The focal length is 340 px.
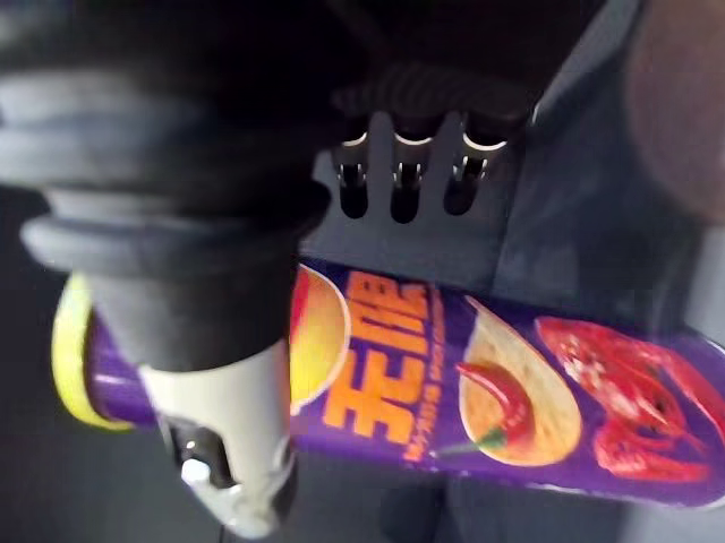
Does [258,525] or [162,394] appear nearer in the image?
[162,394]

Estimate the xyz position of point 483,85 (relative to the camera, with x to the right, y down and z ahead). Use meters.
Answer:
(0.026, -0.039, 0.067)

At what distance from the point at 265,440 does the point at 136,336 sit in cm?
3.5

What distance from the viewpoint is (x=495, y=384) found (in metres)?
0.093

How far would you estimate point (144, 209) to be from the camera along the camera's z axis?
0.046 meters

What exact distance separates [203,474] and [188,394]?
22 mm

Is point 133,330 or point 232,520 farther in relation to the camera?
point 232,520

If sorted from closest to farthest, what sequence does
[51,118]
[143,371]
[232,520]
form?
[51,118] → [143,371] → [232,520]

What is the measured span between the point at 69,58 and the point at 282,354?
53mm

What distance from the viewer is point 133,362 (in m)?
0.061

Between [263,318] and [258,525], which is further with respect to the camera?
[258,525]

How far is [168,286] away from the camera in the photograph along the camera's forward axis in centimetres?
5.0

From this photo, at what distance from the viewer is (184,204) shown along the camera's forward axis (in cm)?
4.5

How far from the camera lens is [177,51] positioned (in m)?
0.038

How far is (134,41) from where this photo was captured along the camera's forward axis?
0.036 m

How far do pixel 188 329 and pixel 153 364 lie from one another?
0.039 feet

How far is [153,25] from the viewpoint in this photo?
0.036 m

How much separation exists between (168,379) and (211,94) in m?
0.048

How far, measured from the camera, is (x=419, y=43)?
0.182 feet

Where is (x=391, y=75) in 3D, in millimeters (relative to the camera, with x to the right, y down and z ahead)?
(7, -37, 61)

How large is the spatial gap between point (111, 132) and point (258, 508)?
0.085m

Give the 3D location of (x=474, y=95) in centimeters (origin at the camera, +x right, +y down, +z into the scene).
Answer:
(2.5, -3.9, 7.0)

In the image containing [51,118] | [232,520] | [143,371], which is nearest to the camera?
[51,118]
